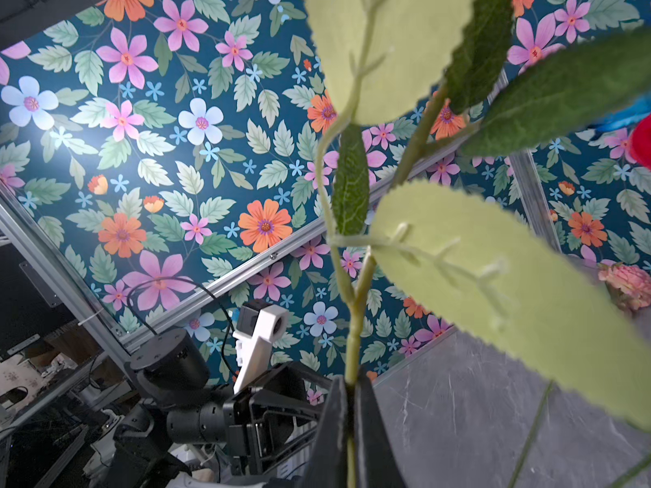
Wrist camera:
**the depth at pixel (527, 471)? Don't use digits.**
thirty-eight centimetres

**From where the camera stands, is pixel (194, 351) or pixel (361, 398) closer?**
pixel (361, 398)

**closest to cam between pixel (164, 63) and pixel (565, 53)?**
pixel (565, 53)

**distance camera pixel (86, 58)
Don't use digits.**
fifty-seven centimetres

